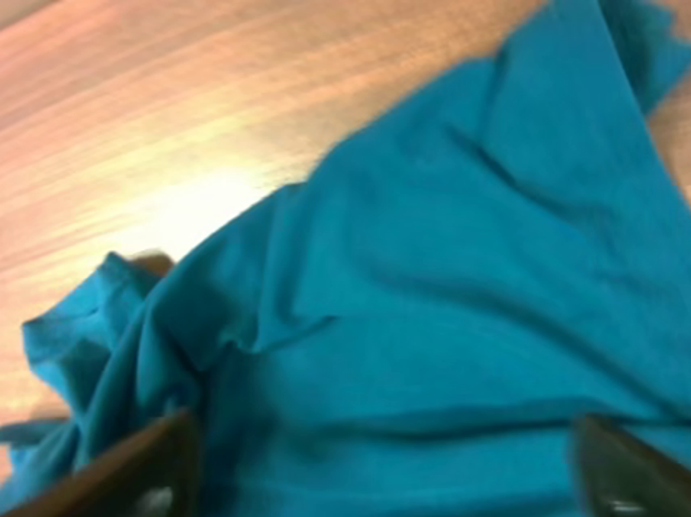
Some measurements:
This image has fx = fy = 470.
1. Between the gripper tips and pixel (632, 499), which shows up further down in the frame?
pixel (632, 499)
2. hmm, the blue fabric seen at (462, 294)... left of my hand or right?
right
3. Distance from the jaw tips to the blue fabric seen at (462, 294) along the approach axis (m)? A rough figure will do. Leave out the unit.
0.18
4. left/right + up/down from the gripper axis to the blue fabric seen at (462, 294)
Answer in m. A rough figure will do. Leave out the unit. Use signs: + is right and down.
(0.04, 0.07)
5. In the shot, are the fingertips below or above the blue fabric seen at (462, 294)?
below
